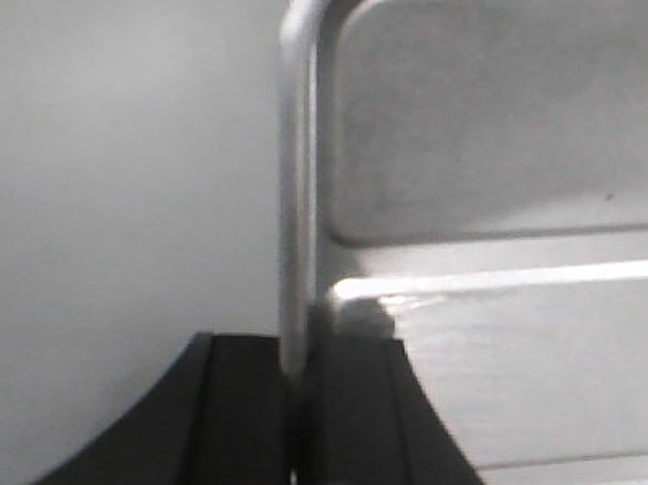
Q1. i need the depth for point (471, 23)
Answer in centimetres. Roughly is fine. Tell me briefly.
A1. Point (471, 23) sits 14 centimetres from the camera.

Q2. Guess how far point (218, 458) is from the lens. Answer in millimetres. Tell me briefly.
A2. The depth of point (218, 458) is 90 millimetres.

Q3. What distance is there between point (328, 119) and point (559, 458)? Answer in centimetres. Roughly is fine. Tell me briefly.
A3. The straight-line distance between point (328, 119) and point (559, 458) is 8 centimetres.

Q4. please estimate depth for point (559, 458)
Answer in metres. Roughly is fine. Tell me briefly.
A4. From the viewpoint of this photo, point (559, 458) is 0.16 metres away.

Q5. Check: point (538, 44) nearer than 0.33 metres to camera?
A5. Yes.

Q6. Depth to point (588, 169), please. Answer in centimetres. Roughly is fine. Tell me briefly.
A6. Point (588, 169) lies at roughly 15 centimetres from the camera.

